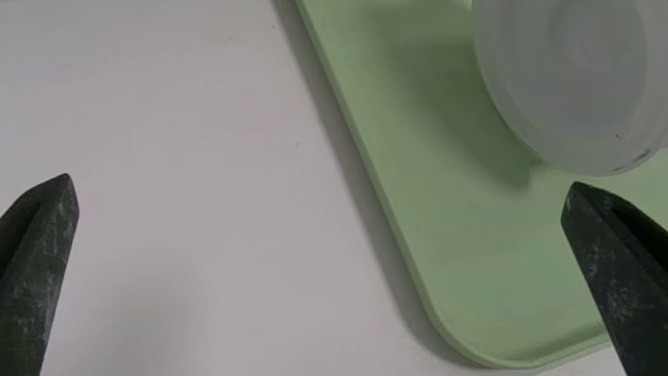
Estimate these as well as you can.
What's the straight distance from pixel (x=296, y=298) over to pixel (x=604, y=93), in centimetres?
About 13.8cm
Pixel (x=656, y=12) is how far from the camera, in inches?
About 8.8in
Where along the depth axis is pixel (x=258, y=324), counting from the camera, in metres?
About 0.248m
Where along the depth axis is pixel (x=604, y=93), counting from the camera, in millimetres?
About 255mm
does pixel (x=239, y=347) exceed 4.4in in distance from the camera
Yes
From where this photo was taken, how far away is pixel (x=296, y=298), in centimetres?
About 25.6cm
